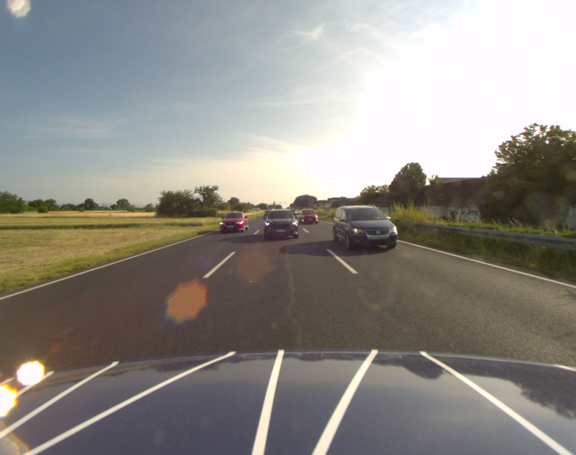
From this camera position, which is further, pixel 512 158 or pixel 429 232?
pixel 512 158

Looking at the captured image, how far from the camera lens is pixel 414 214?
1483 cm

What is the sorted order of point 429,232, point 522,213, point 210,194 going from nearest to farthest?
point 429,232 < point 522,213 < point 210,194

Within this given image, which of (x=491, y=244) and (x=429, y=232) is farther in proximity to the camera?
(x=429, y=232)

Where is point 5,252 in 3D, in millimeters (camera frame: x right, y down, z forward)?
(-17362, 1528, 16575)

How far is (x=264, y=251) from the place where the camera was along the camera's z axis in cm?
1111

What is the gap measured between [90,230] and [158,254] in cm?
2954

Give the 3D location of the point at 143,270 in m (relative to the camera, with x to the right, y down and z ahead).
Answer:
(-4.38, 1.29, 8.26)

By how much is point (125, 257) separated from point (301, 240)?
308 inches

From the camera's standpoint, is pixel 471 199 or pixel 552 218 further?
pixel 471 199

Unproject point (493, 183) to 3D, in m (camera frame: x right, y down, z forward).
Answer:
(23.83, -5.20, 32.51)

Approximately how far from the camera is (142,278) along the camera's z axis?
24.0 feet

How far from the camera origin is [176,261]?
31.6ft

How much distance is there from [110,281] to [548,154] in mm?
35896

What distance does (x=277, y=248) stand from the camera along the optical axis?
12190 mm

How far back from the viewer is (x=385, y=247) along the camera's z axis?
11410 millimetres

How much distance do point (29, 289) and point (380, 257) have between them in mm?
9476

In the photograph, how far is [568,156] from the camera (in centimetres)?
2592

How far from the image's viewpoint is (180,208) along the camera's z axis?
2924 inches

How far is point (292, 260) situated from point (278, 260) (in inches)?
21.5

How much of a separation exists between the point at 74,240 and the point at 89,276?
19983 mm

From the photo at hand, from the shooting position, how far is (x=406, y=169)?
57847mm

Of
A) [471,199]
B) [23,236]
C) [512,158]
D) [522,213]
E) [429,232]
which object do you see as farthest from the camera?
[471,199]
